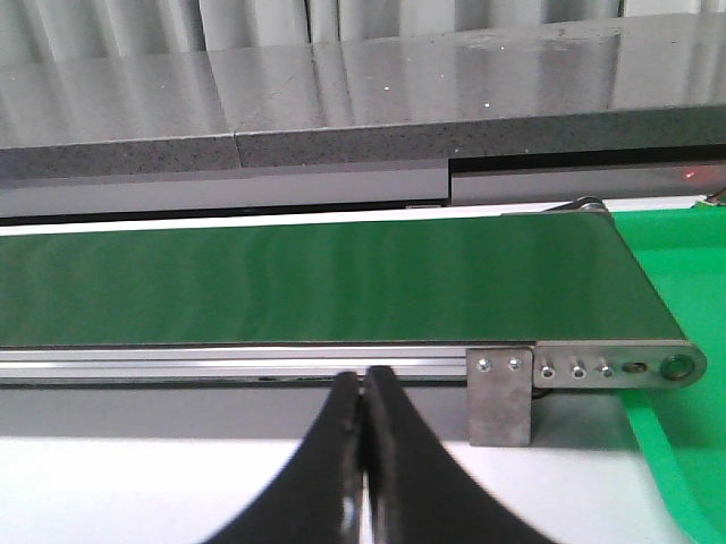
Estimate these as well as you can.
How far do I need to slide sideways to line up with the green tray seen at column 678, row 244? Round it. 0.26 m right.
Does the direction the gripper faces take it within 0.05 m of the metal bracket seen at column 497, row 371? No.
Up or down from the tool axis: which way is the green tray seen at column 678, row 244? Down.
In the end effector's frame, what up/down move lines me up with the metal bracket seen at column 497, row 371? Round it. 0.08 m down.
